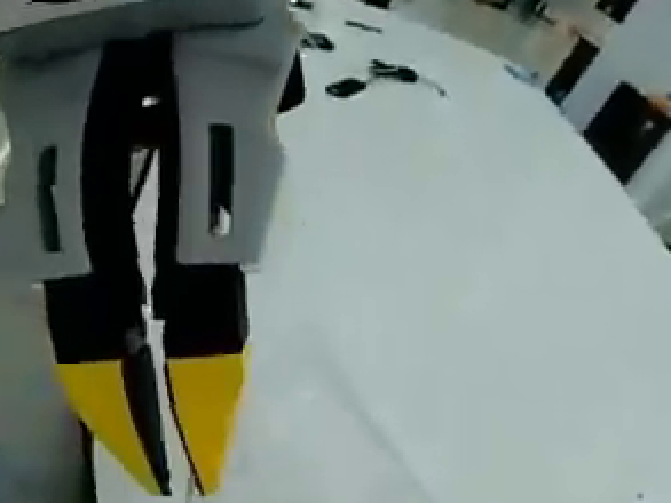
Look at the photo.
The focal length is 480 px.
depth reading for pixel (385, 323): 53.2 centimetres
pixel (101, 469)/pixel (351, 10) closer to camera: pixel (101, 469)
measured depth of pixel (482, 110): 115.3 centimetres
